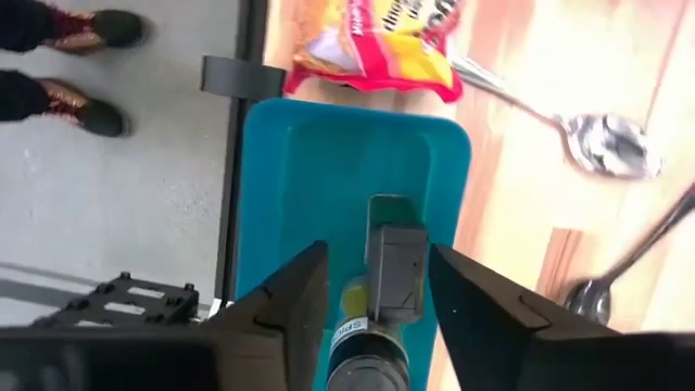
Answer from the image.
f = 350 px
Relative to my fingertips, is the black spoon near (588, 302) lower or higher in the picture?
Lower.
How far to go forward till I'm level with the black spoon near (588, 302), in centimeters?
12.4 cm.
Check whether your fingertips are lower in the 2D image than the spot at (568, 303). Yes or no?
No.
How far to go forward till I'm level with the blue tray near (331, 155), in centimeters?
16.0 cm.
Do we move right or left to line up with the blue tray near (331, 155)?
Left.
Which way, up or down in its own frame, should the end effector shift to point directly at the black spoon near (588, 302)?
Down.
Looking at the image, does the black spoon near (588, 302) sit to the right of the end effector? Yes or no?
Yes.
